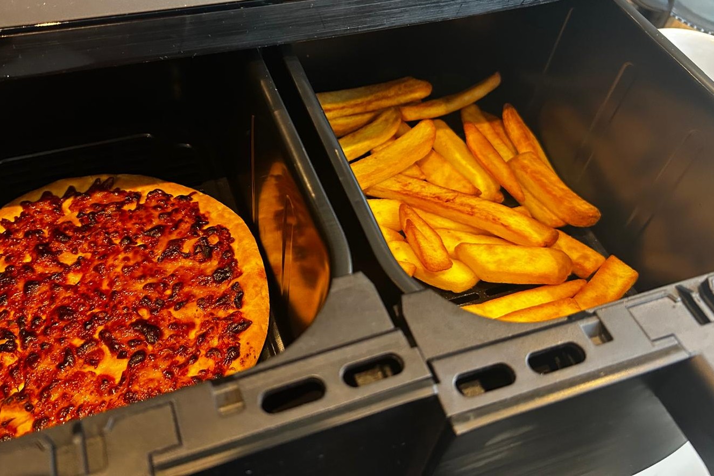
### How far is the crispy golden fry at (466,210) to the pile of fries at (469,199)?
0.6 centimetres

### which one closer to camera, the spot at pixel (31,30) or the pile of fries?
the spot at pixel (31,30)

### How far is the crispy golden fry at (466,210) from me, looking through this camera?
39.9 centimetres

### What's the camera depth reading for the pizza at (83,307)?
38.4 centimetres

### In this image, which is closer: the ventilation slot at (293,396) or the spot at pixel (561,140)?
the ventilation slot at (293,396)

